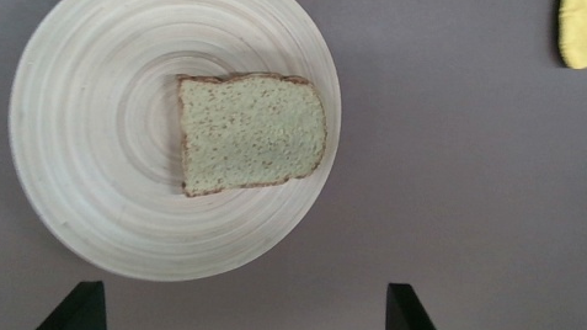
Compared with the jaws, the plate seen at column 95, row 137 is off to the left.
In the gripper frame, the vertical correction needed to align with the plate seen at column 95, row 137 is 3.4 cm up.
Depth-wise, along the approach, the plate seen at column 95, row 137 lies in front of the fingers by 26.4 cm.
